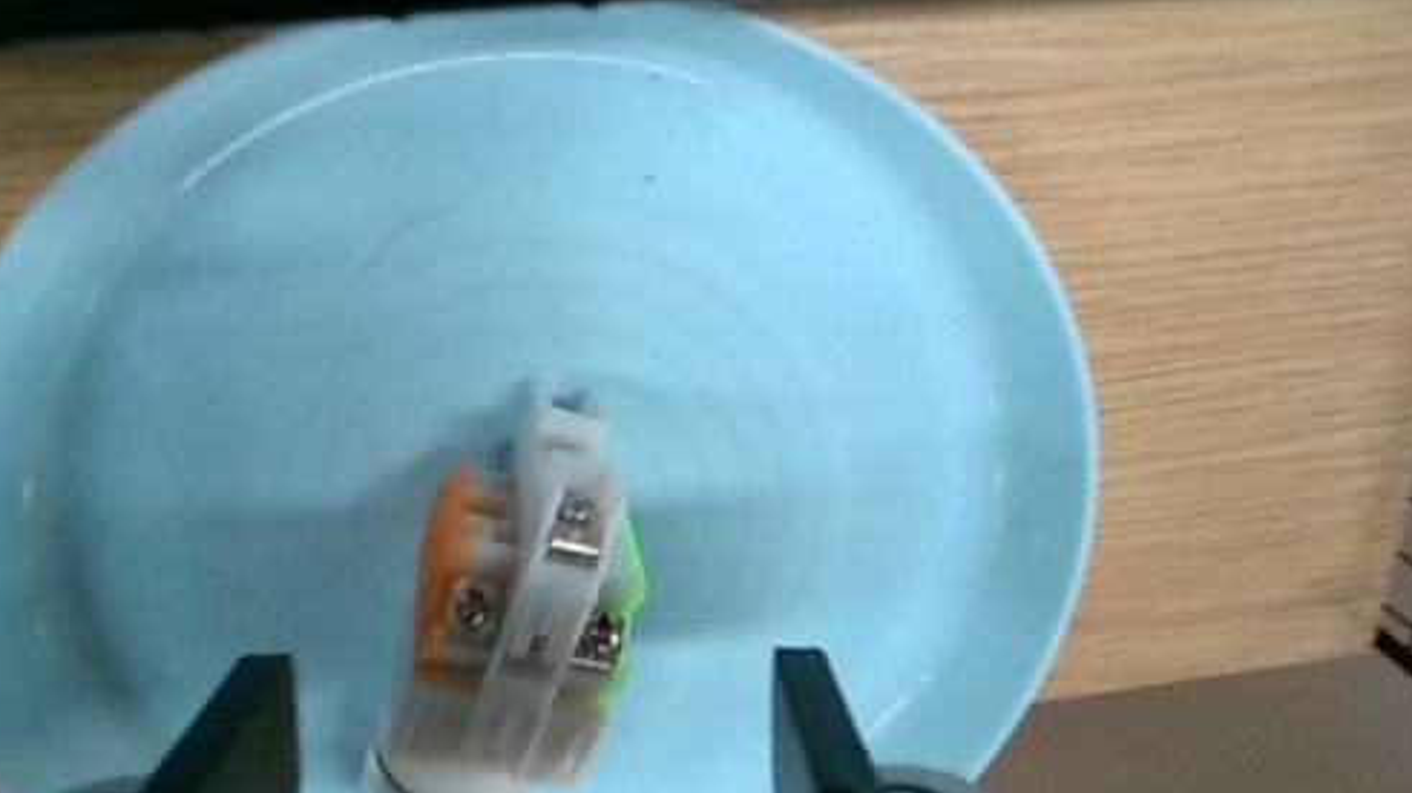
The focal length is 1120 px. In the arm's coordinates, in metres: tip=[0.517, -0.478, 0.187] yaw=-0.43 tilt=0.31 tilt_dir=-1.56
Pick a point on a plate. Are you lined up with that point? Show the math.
Plate: pixel (294, 294)
Where the gripper would land: (537, 700)
Gap right in the image ≈ -0.032 m
Gap up in the image ≈ 0.053 m
Image right, in the arm's axes = (cos(yaw), sin(yaw)) = (cos(-0.43), sin(-0.43)) = (0.909, -0.417)
Image up, in the arm's axes = (-sin(yaw), cos(yaw)) = (0.417, 0.909)
Move = gap right × image right + gap up × image up = -0.032 × (0.909, -0.417) + 0.053 × (0.417, 0.909) = (-0.007, 0.062) m
New position = tip + move = (0.517, -0.478) + (-0.007, 0.062) = (0.510, -0.416) m
Length of the move = √((-0.007)² + 0.062²) = 0.062 m
Lined up (within 0.02 m)? 0.062 ≥ 0.02, so no
